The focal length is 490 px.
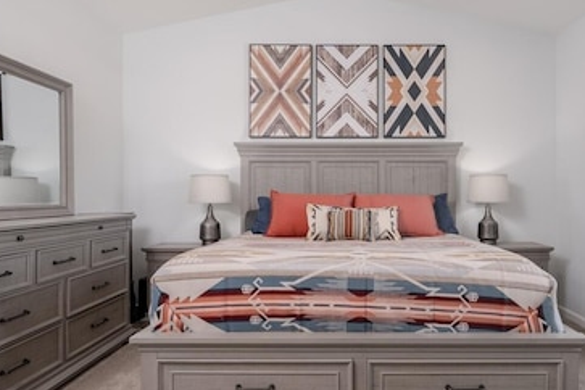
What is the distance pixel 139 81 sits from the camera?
4.56m

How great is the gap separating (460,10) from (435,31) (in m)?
0.27

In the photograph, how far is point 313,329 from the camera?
212cm

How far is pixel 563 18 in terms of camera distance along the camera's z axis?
385 centimetres

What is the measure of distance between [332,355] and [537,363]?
86cm

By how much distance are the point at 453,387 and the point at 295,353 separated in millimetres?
681

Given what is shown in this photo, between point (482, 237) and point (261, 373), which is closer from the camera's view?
point (261, 373)

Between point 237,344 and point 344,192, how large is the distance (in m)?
2.36

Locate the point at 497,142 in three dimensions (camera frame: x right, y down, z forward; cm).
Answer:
(185, -47, 423)

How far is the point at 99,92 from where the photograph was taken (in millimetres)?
4196

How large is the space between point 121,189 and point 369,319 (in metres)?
3.11

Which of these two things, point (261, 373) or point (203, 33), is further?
point (203, 33)

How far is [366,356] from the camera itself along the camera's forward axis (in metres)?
2.03

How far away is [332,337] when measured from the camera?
6.68 feet

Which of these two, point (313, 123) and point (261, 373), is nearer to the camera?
point (261, 373)

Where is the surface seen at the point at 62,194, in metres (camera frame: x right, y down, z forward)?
(-1.54, 0.00, 3.53)

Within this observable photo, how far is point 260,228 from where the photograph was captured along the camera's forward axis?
3.88 meters

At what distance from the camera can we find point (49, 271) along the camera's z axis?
9.18 ft

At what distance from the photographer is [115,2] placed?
3.99 metres

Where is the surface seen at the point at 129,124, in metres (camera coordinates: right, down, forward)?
(-1.42, -0.62, 4.57)

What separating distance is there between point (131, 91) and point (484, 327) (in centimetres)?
371
